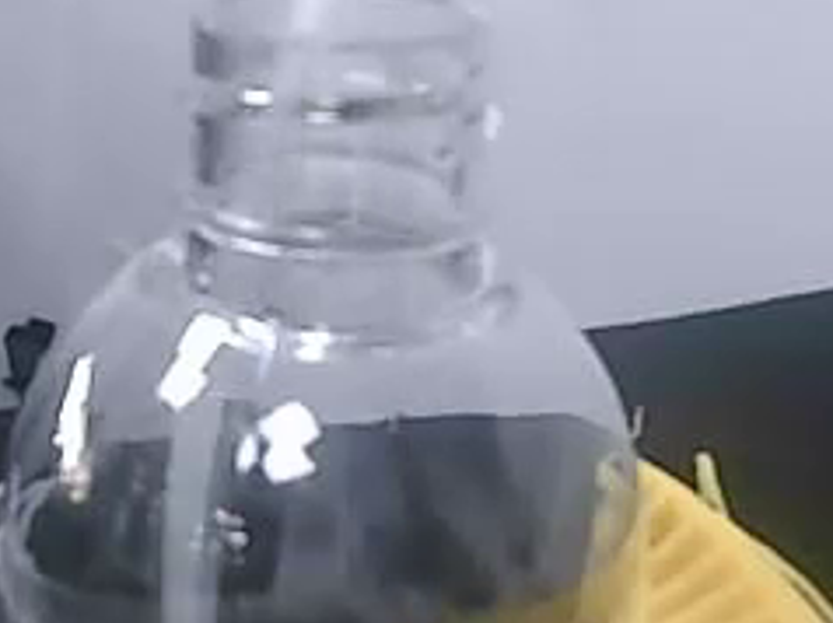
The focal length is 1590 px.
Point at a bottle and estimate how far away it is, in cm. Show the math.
Pixel: (316, 561)
Edges: (1, 532), (631, 532)
Size in the image = 631 − 1 = 630 px
True size ≈ 4.2 cm
Depth = focal length × true size / size in the image = 1590 × 4.2 / 630 = 10.6 cm
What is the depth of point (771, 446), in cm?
51.5
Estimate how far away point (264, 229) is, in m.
0.102
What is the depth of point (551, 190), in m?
1.041
